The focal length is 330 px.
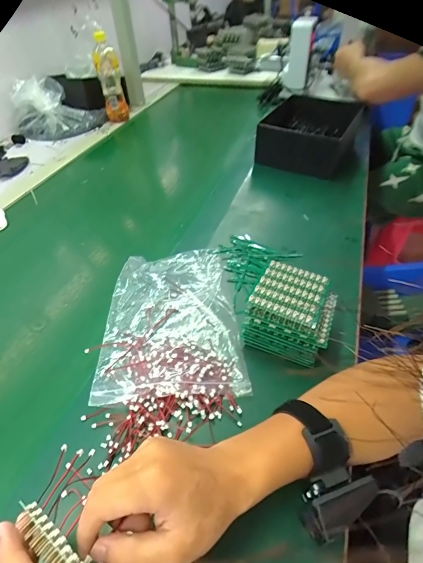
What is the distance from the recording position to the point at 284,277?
411 millimetres

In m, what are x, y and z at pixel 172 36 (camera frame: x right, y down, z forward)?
(-0.173, -1.097, 1.482)

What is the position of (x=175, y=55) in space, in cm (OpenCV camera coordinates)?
(-16.8, -105.2, 154.4)

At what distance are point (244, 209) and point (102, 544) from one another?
552 mm

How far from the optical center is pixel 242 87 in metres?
1.280

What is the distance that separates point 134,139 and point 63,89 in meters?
0.242

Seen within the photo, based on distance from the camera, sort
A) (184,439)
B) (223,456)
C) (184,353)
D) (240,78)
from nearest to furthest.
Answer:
(223,456) < (184,439) < (184,353) < (240,78)

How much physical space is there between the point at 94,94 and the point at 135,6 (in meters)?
0.896

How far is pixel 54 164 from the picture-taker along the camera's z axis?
0.841 meters

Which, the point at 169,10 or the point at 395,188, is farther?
the point at 169,10

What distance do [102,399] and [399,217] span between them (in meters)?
1.239

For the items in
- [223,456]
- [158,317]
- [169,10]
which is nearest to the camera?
[223,456]

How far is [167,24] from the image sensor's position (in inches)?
56.89

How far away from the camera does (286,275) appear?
414 millimetres

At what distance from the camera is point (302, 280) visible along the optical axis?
0.406 m

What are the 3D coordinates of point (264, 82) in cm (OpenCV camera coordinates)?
(18.7, -70.2, 116.9)

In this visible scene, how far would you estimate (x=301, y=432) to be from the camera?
0.916 ft

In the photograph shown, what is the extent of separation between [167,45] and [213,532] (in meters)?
1.821

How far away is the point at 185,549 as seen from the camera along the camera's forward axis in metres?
0.214

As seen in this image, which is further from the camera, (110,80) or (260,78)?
(260,78)

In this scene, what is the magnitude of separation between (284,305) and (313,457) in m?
0.158

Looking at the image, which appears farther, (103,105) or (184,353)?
(103,105)

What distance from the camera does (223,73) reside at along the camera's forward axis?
130.4 centimetres
